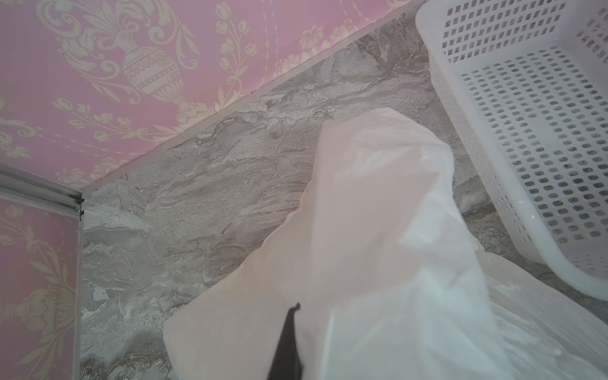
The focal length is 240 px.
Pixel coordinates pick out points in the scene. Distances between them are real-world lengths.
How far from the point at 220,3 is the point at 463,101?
1.188 ft

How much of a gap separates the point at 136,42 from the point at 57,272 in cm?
42.5

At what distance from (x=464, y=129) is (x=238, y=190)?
0.337 m

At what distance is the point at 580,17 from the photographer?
33.1 cm

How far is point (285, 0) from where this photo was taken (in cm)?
39.1

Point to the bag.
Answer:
(389,231)

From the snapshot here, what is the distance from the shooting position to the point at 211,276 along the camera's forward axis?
0.364m

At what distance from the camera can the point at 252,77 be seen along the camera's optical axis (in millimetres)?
479

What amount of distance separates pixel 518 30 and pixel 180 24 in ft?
1.658

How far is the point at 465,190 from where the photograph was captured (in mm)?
322

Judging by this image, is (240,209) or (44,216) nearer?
(240,209)

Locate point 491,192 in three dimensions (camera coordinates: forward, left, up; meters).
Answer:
(0.289, -0.224, -0.003)

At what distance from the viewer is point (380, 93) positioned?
1.339 feet

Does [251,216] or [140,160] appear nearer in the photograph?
[251,216]

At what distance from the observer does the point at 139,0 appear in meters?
0.318

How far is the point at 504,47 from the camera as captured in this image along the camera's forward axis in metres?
0.364

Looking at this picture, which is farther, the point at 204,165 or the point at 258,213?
the point at 204,165

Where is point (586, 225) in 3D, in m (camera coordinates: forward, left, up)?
(0.274, -0.318, -0.037)
